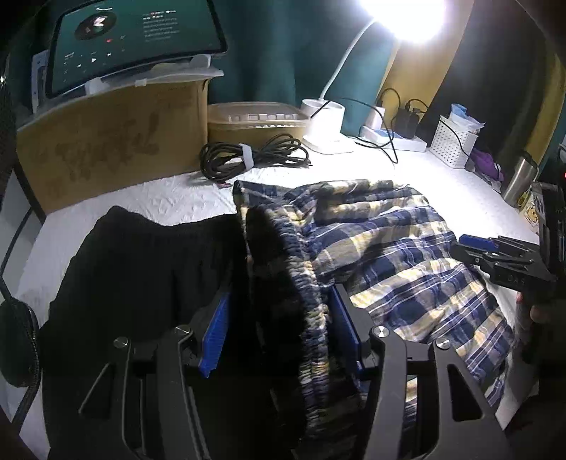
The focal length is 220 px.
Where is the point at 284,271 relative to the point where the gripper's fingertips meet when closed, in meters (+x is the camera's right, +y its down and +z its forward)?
(0.002, -0.017, -0.028)

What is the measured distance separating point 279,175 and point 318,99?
20.4cm

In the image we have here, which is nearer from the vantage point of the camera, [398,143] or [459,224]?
[459,224]

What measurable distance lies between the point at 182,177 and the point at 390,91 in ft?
1.54

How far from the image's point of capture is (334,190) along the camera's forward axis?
143mm

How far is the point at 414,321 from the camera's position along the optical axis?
5.10 inches

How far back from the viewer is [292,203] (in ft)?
0.41

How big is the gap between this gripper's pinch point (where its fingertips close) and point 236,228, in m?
0.07

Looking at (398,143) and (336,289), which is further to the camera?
(398,143)

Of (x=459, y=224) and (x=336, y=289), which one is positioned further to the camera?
(x=459, y=224)

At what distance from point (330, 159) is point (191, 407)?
351 millimetres

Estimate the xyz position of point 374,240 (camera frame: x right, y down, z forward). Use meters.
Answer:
(0.066, 0.005, 0.145)

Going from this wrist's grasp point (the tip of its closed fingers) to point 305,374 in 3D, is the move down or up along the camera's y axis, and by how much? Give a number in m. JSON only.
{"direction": "down", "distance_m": 0.027}

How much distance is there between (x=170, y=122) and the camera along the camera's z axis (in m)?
0.19

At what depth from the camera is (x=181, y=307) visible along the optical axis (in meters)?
0.13

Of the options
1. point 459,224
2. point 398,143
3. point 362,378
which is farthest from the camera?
point 398,143

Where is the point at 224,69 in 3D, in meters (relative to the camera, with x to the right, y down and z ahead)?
(-0.098, -0.280, 0.279)

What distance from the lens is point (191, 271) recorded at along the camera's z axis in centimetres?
14.5

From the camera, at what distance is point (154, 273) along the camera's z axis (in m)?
0.14

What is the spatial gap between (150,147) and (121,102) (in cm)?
7.1

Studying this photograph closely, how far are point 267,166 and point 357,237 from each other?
19.0cm

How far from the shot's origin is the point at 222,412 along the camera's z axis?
0.299ft

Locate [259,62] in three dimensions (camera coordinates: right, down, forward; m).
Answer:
(-0.038, -0.287, 0.277)

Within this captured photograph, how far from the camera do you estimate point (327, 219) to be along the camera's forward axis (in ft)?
0.47

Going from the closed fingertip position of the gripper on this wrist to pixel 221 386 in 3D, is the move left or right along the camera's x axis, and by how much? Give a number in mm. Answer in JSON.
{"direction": "left", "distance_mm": 36}

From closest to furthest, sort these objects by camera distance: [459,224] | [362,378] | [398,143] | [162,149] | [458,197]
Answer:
[362,378] < [162,149] < [459,224] < [458,197] < [398,143]

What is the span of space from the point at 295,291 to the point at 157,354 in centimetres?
6.5
